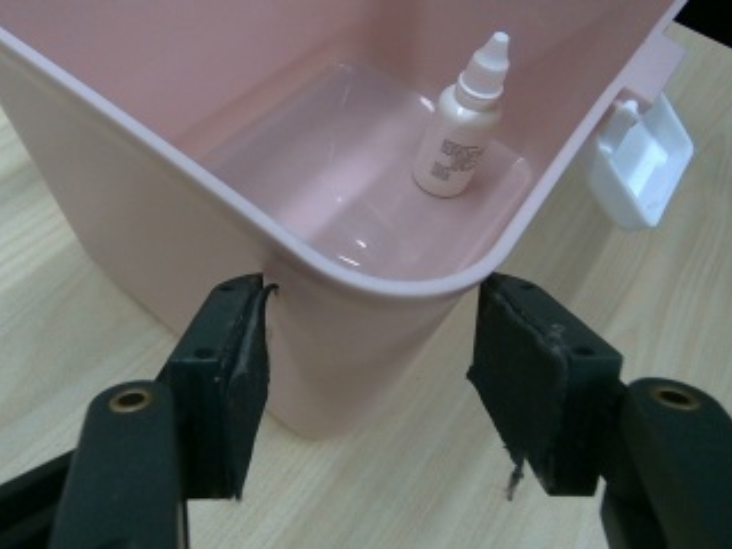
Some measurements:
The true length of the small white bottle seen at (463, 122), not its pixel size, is 8.2 centimetres.
